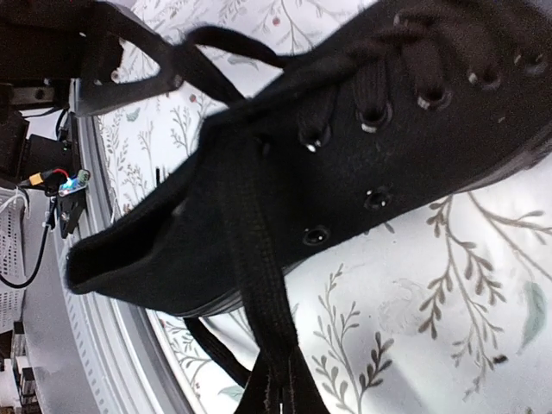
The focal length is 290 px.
> How much distance lies between the surface at (x=405, y=94) and the surface at (x=385, y=132), point to point?
1.2 cm
> Determine the distance from the surface at (x=159, y=147) to the surface at (x=425, y=286).
19.2 cm
> Which has the lower depth value, the surface at (x=425, y=286) or the surface at (x=63, y=176)?
The surface at (x=425, y=286)
> Say which is more distant from the camera: the surface at (x=159, y=147) or the surface at (x=385, y=132).
The surface at (x=159, y=147)
> what is distance between the surface at (x=152, y=109) and the surface at (x=63, y=176)
17.7 cm
